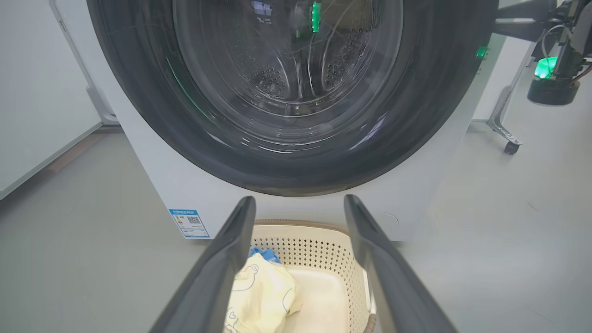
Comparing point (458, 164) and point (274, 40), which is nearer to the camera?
point (274, 40)

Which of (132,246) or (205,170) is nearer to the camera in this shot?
(205,170)

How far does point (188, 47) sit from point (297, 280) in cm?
49.2

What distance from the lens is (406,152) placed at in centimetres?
34.1

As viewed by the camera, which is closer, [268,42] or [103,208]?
[268,42]

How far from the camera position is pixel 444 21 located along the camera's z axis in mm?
244

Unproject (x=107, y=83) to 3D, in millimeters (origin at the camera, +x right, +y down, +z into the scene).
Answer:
(-291, -147, 338)

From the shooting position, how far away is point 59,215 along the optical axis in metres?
0.691

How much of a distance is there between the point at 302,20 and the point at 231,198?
1.134ft

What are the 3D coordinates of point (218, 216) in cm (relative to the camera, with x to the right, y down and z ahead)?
(-17.4, 8.6, 51.8)

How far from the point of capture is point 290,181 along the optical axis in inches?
15.54

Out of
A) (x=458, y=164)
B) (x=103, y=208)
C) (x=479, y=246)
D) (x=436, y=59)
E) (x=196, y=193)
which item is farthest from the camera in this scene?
(x=458, y=164)

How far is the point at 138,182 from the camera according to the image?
2.664 feet

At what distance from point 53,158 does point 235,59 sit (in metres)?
1.000

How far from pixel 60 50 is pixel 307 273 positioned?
4.115 ft

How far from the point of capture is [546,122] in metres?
1.141

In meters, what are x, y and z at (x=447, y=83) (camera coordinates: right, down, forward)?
(0.192, -0.120, 0.276)

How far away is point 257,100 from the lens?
0.393 metres

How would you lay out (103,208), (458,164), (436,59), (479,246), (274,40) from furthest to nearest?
(458,164), (103,208), (479,246), (274,40), (436,59)

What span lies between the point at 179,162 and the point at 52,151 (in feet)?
2.776

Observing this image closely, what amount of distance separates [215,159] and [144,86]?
14.5 centimetres

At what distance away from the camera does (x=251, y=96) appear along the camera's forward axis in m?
0.389

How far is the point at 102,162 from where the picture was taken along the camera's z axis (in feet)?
3.006
